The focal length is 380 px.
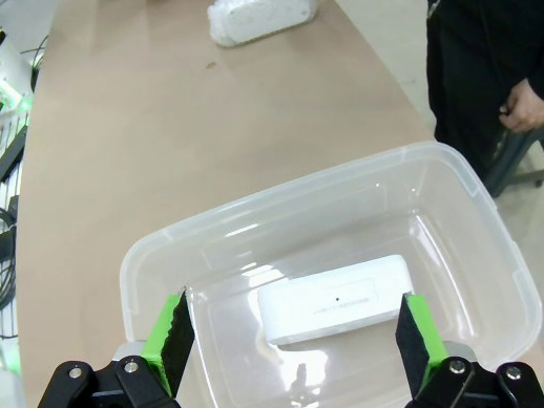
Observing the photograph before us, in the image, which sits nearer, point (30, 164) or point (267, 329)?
point (267, 329)

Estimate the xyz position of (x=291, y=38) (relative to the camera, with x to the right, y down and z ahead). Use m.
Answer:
(0.031, -0.263, 0.566)

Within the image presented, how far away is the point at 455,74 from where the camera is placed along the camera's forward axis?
63.3 centimetres

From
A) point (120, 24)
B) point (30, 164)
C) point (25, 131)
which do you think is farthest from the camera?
point (25, 131)

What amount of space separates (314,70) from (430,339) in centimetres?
48.3

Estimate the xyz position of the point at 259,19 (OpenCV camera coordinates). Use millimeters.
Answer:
(-19, -284, 540)

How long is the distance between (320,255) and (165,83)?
36.7cm

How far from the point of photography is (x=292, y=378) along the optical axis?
34.8 cm

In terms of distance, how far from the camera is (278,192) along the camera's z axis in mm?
335

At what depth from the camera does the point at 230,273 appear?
40.2cm

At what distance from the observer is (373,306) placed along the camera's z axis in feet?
0.986

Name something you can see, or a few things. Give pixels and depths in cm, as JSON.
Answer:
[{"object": "clock", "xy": [337, 298], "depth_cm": 30.7}]

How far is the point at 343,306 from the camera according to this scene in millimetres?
303

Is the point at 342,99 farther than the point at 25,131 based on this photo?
No

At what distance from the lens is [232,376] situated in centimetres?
35.7

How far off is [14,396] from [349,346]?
548mm

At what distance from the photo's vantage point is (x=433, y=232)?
38.6cm

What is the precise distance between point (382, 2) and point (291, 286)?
2.110 m
